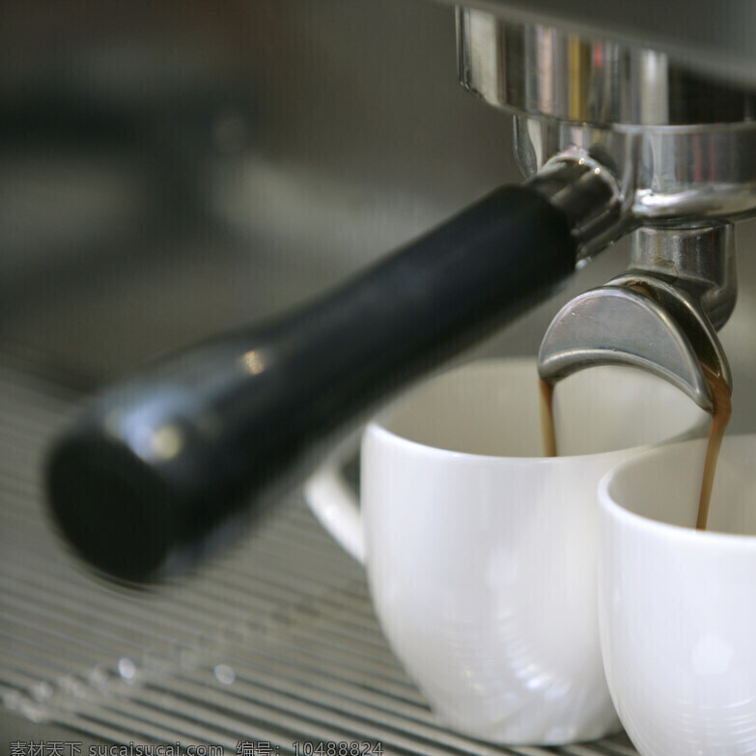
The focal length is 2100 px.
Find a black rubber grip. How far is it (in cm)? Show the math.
Location: (286, 390)
Edge pixels: (64, 534), (560, 214)
Size in pixels = √((560 − 64)² + (534 − 214)²) = 590 px
Physical size ≈ 8.4 cm
Depth = focal length × physical size ÷ size in pixels = 2100 × 8.4 ÷ 590 = 29.9 cm
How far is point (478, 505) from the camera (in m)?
0.42
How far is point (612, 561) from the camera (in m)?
0.39
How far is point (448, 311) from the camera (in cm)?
31.5
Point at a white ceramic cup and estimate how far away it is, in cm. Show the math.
Location: (497, 540)
Edge pixels: (480, 738), (515, 359)
Size in pixels = √((515 − 480)² + (738 − 359)²) = 381 px
Physical size ≈ 7.7 cm
Depth = focal length × physical size ÷ size in pixels = 2100 × 7.7 ÷ 381 = 42.4 cm
